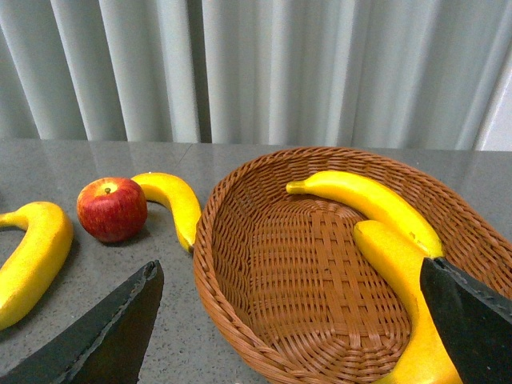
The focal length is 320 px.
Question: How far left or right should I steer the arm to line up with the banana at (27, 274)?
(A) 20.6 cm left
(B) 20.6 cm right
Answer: A

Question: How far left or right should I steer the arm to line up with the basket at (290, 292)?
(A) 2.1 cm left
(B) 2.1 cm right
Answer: B

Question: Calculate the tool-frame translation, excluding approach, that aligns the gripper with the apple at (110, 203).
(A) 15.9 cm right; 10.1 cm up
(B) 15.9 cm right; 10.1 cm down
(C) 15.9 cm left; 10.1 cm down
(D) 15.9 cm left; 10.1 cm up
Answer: C

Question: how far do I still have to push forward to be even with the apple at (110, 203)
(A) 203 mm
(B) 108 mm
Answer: A

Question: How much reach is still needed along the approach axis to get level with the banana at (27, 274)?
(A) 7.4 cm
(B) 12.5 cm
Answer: B

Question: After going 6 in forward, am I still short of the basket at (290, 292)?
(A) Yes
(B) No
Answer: B

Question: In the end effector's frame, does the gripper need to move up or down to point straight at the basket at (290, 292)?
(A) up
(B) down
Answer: B

